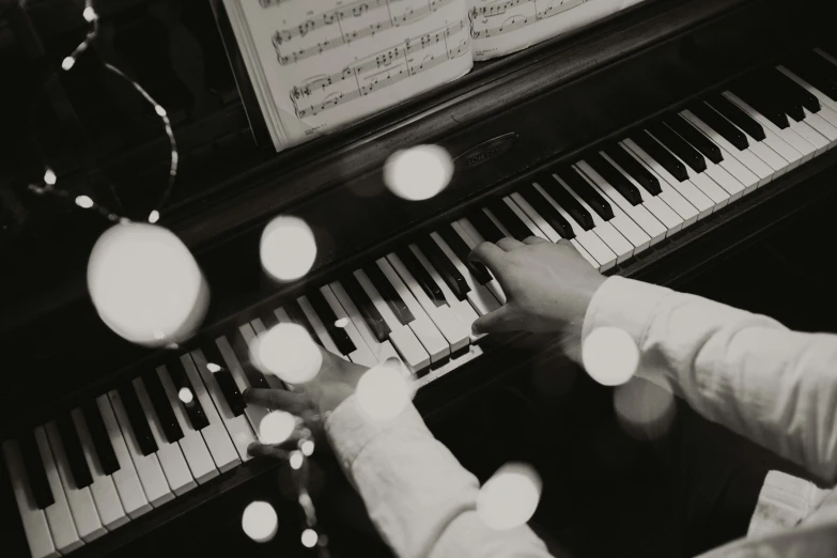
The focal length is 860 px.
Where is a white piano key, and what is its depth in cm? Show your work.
Position in the image: (61, 502)
Edge pixels: (40, 427), (68, 552)
Size in pixels = √((68 − 40)² + (552 − 427)²) = 128 px
Physical size ≈ 13.0 cm
Distance = focal length × physical size ÷ size in pixels = 860 × 13.0 ÷ 128 = 87.3 cm
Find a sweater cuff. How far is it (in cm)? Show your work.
Position in the image: (363, 429)
Edge pixels: (328, 436), (420, 415)
Size in pixels = √((420 − 328)² + (436 − 415)²) = 94 px
Physical size ≈ 9.1 cm
Distance = focal length × physical size ÷ size in pixels = 860 × 9.1 ÷ 94 = 83.3 cm
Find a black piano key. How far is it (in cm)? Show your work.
Position in the image: (35, 470)
Edge pixels: (25, 433), (46, 507)
Size in pixels = √((46 − 25)² + (507 − 433)²) = 77 px
Physical size ≈ 8.0 cm
Distance = focal length × physical size ÷ size in pixels = 860 × 8.0 ÷ 77 = 89.4 cm
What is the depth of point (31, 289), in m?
0.85
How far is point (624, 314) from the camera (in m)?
0.83
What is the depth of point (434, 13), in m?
0.89
